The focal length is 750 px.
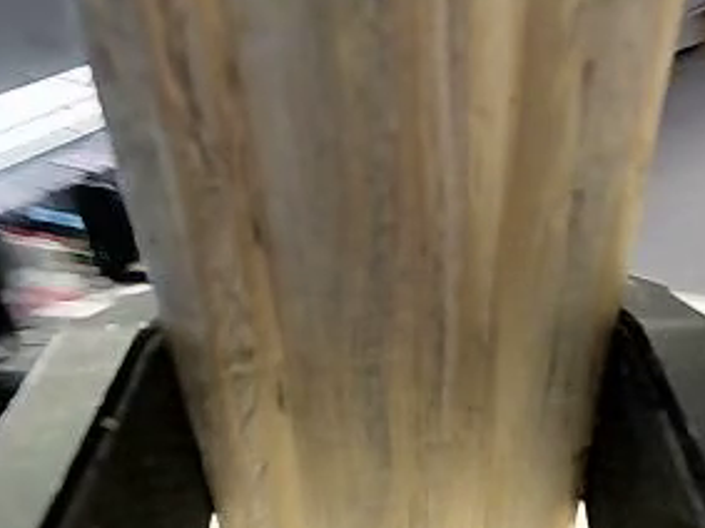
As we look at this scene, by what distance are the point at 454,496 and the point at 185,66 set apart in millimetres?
52

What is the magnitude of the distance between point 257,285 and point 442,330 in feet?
0.057

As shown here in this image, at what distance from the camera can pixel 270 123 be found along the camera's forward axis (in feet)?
0.198

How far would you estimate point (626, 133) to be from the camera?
0.204 ft

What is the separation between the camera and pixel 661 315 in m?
0.073

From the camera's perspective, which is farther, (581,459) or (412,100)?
(581,459)

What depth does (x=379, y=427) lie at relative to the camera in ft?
0.248

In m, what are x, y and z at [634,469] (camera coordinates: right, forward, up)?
(0.026, 0.070, -0.019)

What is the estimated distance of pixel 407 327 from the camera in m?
0.069

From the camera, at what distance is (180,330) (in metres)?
0.072

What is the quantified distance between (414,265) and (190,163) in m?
0.021

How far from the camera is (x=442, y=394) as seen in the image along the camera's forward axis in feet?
0.240

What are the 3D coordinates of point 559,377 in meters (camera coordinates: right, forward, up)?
(0.020, 0.074, -0.011)

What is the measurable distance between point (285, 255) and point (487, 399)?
0.025 meters

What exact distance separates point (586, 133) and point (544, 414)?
30 millimetres

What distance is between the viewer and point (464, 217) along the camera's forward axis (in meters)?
0.064

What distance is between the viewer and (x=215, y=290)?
6.8 centimetres

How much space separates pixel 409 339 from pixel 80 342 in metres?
0.032

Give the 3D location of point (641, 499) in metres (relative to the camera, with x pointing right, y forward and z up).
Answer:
(0.026, 0.067, -0.021)
